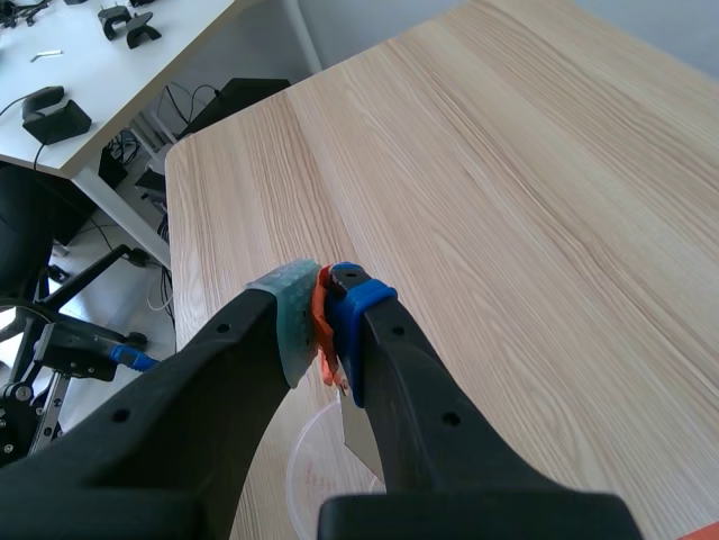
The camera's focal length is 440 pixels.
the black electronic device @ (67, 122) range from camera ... 72.8 cm
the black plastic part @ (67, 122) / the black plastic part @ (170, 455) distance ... 85.8 cm
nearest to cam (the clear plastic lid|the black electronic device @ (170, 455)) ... The black electronic device
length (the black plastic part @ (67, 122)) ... 9.9 cm
